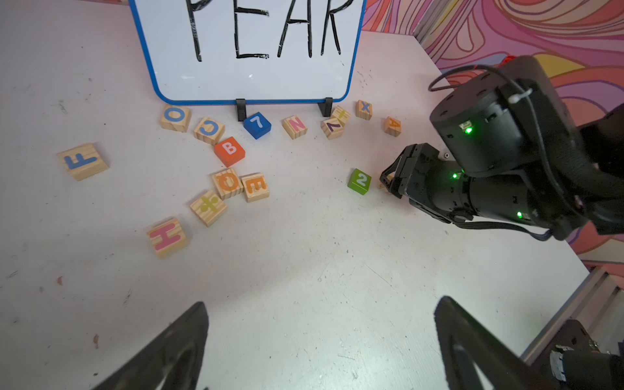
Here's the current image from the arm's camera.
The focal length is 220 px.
How much should the claw move across and up or down to aim at the blue cube at (256, 123)? (Unit: centimetres) Number only. Count right and up as positive.
(-8.3, +2.5)

if the hand moves 20 centimeters straight ahead, does it still fall short of the block at (83, 163)
Write 1 for yes and 0 for no.
0

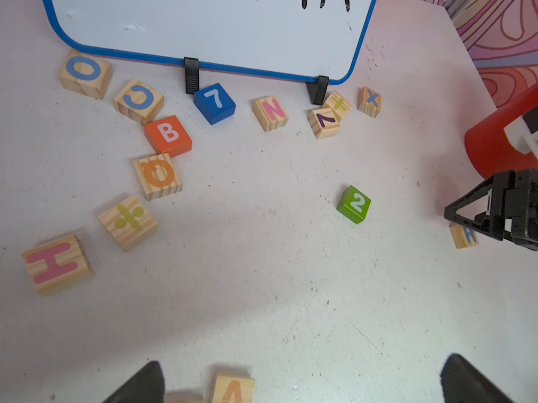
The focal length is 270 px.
How much should the claw move across and up or down to aim at the blue cube at (215, 104)? (Unit: centimetres) Number only. Use signs: + is right and up.
(-7.5, +6.9)

if the hand moves 11 centimeters straight ahead, does it still fall short of the blue cube at (215, 104)
Write 1 for yes and 0 for no.
1

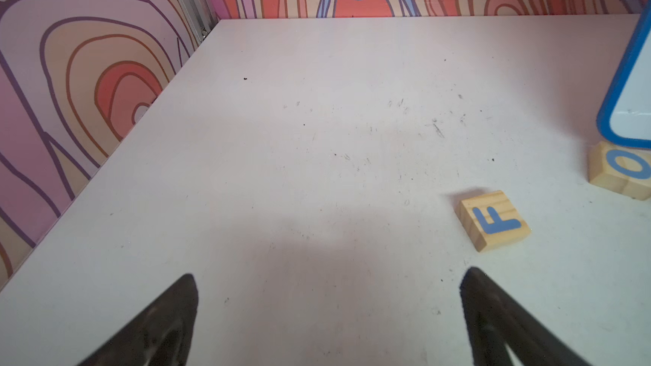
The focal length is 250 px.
if the hand moves 10 centimeters straight ahead, does it still fall short of the block at (495, 225)
Write 1 for yes and 0 for no.
0

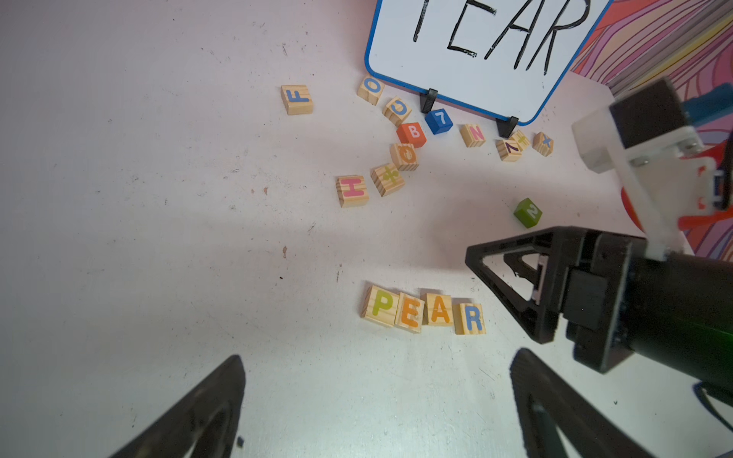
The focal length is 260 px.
if the hand moves 20 centimeters straight ahead, does it still fall short of the green cube at (528, 213)
Write 1 for yes and 0 for no.
1

